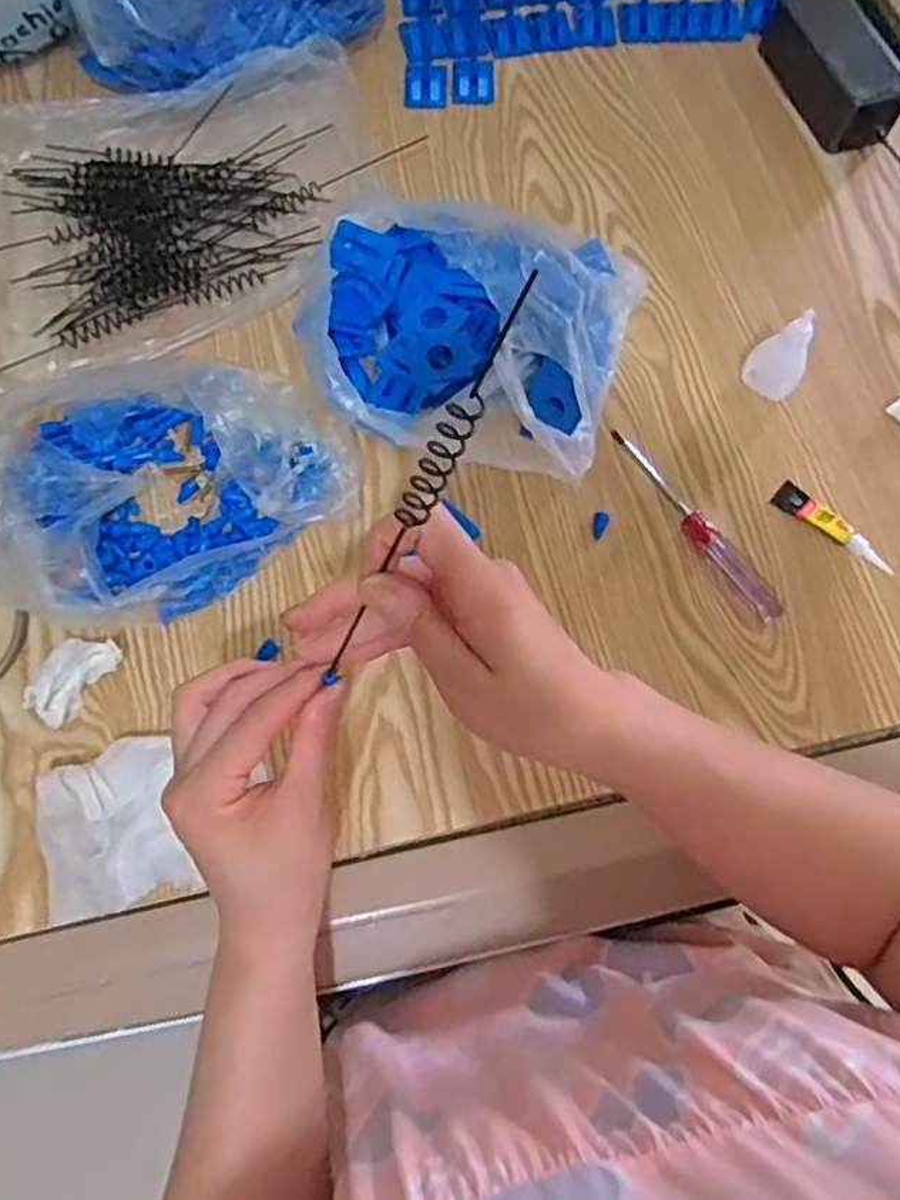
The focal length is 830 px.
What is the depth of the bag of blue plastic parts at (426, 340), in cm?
54.7
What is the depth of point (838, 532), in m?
0.507
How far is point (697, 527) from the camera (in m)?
0.508
